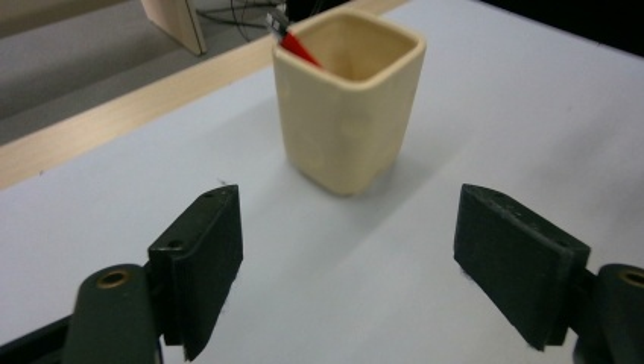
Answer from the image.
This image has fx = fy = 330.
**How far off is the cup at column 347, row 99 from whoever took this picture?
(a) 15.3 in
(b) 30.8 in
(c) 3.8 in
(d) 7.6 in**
d

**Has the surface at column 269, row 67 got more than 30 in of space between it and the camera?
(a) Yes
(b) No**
b

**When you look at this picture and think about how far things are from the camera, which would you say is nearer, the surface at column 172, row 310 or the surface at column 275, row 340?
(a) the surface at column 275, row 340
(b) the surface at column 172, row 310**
b

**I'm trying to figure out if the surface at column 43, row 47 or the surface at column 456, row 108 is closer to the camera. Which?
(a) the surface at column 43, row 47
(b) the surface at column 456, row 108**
b

